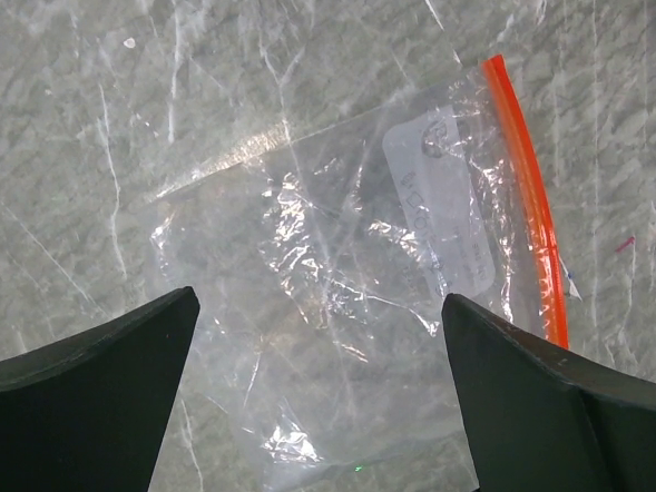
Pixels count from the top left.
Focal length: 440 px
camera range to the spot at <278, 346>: 33 cm.
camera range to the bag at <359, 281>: 32 cm.
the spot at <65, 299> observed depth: 32 cm.
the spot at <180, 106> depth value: 29 cm.
